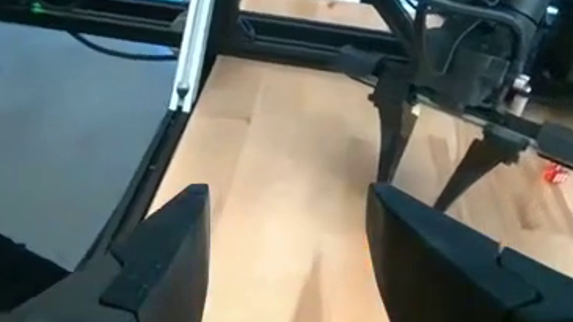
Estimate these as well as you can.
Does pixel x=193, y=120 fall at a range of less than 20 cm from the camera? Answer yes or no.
No.

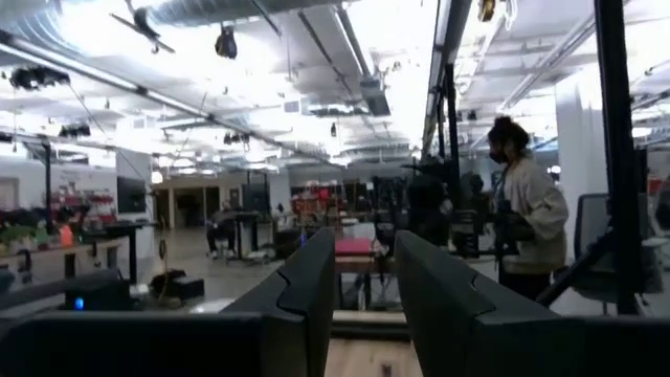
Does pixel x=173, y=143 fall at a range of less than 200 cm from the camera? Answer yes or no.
No.

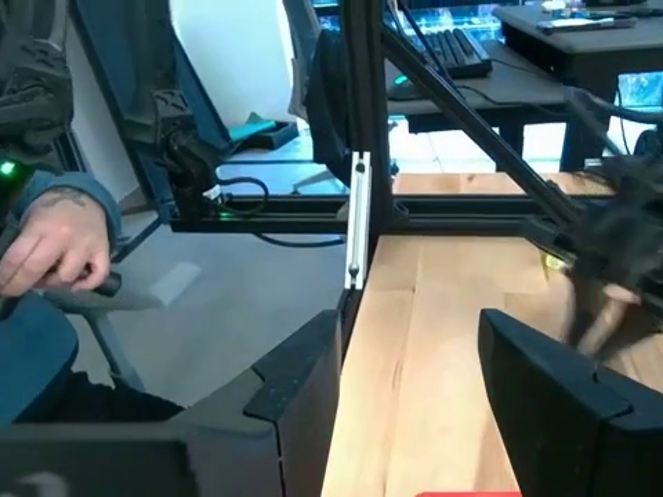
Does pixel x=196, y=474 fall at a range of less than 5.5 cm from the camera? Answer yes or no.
Yes.

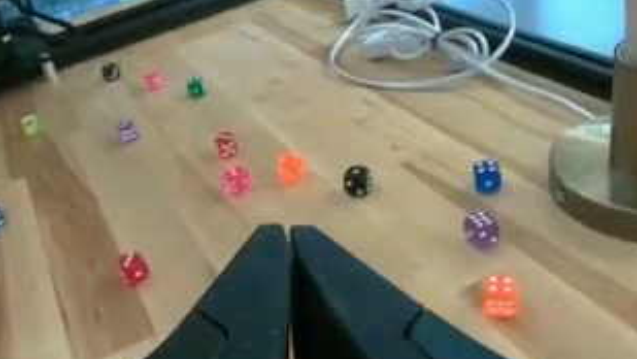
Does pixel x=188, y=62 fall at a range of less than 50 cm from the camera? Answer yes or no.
No.

